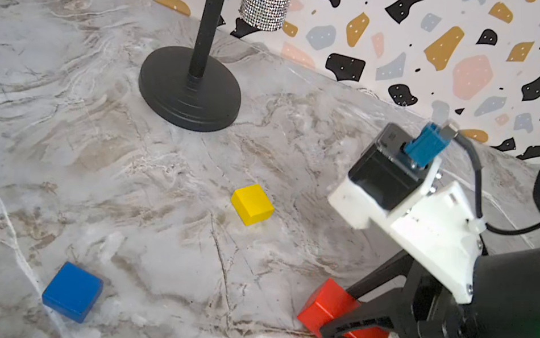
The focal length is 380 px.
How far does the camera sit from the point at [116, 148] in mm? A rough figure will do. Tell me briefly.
Estimated at 355 millimetres.
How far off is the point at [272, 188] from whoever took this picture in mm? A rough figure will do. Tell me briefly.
Around 407 millimetres.
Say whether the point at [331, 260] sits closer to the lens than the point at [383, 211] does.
no
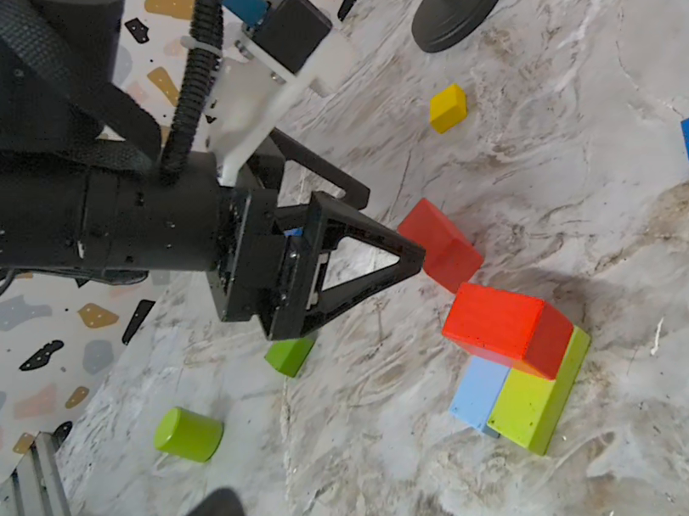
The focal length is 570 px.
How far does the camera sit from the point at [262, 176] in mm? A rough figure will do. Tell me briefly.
Estimated at 313 millimetres.
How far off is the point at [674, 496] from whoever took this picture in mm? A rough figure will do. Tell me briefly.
Around 218 millimetres.
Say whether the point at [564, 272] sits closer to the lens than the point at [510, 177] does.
yes
